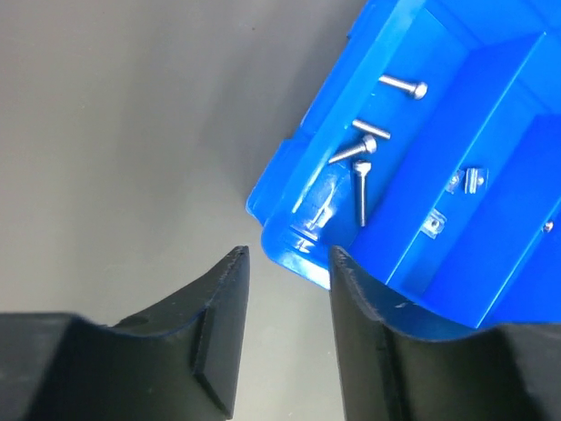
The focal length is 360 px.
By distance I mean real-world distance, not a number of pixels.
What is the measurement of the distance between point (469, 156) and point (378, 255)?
0.377 ft

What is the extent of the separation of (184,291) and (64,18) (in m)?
0.188

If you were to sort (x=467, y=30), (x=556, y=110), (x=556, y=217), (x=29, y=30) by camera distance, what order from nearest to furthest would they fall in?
(x=29, y=30) < (x=467, y=30) < (x=556, y=110) < (x=556, y=217)

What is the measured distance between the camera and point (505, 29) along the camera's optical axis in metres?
0.231

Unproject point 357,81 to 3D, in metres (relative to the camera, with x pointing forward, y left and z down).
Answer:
(0.167, -0.037, -0.061)

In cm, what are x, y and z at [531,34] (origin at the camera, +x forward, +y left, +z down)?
(22.3, -16.1, -11.3)

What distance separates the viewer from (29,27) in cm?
19.4

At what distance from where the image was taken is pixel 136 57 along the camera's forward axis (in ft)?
0.686

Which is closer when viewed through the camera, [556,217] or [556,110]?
[556,110]

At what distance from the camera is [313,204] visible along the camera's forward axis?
0.830ft

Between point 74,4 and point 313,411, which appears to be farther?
point 313,411

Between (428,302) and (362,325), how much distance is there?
24.1 cm

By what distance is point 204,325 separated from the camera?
2.98 inches

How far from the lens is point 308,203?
25.2cm

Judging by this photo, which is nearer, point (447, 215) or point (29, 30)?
point (29, 30)

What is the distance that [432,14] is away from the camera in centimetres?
24.4

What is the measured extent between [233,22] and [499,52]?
18.1 cm

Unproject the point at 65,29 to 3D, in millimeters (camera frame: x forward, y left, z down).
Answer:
(198, 120, -101)

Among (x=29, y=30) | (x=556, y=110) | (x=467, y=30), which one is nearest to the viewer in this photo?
(x=29, y=30)

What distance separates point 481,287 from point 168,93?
26.1 centimetres

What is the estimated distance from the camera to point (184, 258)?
24.2 centimetres

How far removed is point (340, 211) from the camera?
0.260 meters
